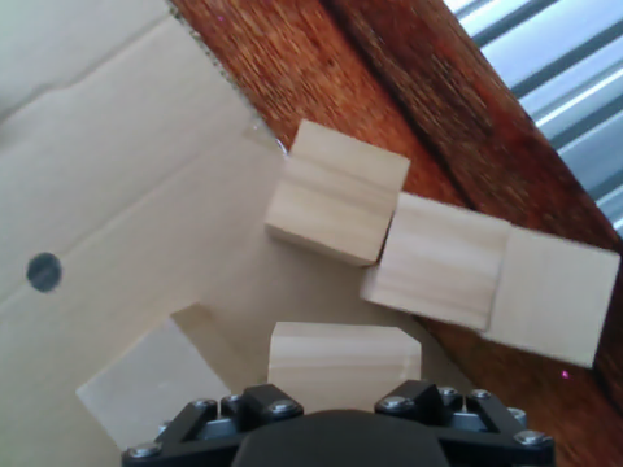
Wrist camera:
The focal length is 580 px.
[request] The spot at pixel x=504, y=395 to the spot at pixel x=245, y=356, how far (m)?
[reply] ~0.158 m.
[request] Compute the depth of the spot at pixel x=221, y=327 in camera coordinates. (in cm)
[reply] ~35.4 cm.
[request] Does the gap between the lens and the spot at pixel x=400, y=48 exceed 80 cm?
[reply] No.
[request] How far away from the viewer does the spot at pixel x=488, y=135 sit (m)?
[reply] ~0.355 m.
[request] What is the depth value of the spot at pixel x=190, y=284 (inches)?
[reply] ~14.0 in.
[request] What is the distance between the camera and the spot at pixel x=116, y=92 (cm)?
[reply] ~36.1 cm.
